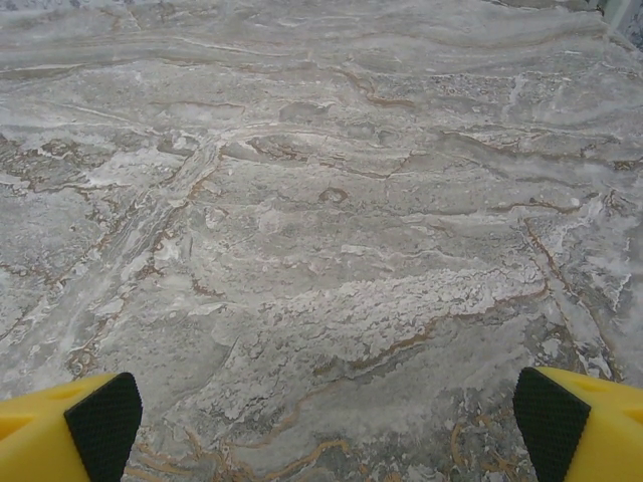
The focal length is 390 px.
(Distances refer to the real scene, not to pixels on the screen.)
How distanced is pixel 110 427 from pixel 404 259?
0.134 m

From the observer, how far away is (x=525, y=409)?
89mm

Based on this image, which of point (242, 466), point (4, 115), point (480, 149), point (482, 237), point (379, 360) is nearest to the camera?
point (242, 466)

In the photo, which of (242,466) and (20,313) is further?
(20,313)

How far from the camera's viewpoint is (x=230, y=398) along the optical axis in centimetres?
14.8

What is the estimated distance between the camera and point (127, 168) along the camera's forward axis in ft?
0.751

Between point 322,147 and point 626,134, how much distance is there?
0.182 meters

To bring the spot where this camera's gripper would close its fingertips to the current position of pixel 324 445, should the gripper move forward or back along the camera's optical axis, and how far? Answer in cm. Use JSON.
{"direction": "forward", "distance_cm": 4.4}

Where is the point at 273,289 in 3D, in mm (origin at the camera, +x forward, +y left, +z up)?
(176, 22, -22)

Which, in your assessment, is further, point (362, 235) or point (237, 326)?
point (362, 235)

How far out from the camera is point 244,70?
0.289m

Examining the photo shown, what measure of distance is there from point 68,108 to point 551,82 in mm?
332

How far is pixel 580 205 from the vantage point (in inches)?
7.84

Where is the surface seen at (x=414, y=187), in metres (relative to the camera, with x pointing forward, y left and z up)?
(0.211, -0.049, 0.029)

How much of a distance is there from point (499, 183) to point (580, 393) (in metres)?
0.156

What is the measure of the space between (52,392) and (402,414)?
110 millimetres

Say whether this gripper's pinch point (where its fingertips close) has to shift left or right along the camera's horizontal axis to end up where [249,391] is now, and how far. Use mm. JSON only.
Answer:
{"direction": "left", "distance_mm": 29}

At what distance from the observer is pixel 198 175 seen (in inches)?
8.78

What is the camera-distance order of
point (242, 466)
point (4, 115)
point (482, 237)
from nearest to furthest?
point (242, 466) → point (482, 237) → point (4, 115)

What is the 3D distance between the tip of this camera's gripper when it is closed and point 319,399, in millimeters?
59

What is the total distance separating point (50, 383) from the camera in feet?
0.506

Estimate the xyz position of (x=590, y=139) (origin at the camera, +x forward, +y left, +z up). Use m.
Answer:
(0.230, -0.158, 0.061)

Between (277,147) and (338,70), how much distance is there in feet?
0.301

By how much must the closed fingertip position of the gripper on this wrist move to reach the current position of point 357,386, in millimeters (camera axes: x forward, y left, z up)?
(56, -12, -20)

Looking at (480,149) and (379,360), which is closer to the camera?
(379,360)

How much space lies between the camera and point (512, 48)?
0.295m

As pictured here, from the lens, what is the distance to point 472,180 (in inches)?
8.36
